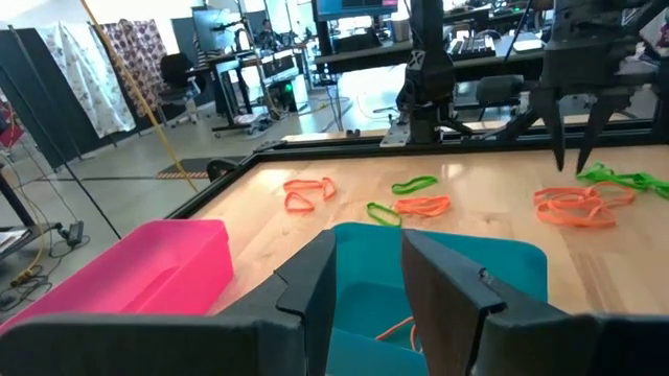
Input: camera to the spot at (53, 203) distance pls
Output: Maybe 3.23 meters.
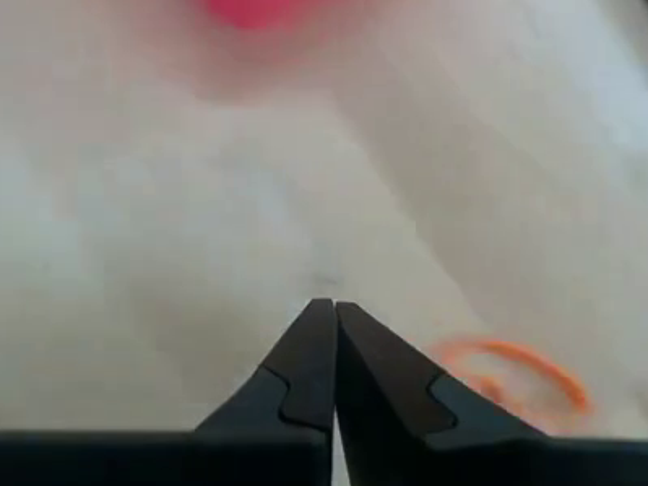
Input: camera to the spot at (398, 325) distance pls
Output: Maybe 0.18 meters.
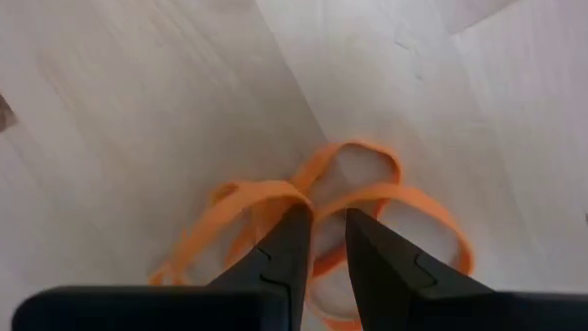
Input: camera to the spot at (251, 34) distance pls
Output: Maybe 0.10 meters.
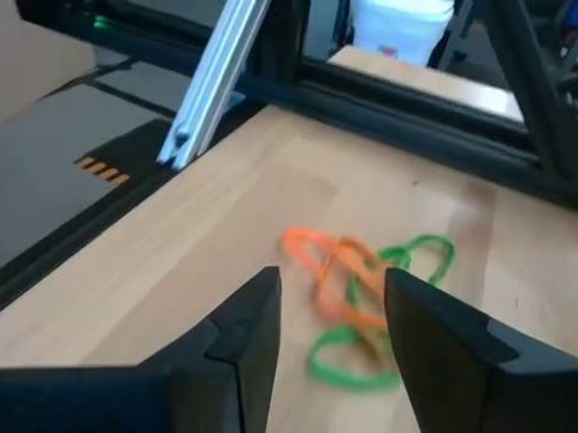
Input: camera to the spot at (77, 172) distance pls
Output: Maybe 1.57 meters.
